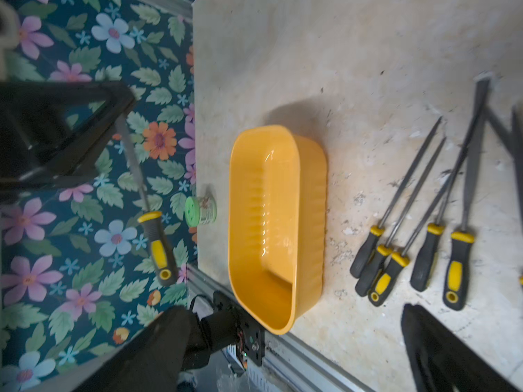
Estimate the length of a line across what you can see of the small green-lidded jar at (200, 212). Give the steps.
Physical size ≈ 6.0 cm
Opposite edges: (200, 197), (200, 224)
Size in the image = 224 - 197 = 27 px
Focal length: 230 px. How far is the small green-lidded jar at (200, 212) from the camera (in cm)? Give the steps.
Depth = focal length · physical size / size in the image = 230 · 6.0 / 27 = 51.1 cm
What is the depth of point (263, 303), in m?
0.352
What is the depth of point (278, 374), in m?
0.390
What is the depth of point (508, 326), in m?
0.183
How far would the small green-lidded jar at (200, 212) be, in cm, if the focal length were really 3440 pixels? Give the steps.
Depth = focal length · physical size / size in the image = 3440 · 6.0 / 27 = 764.4 cm
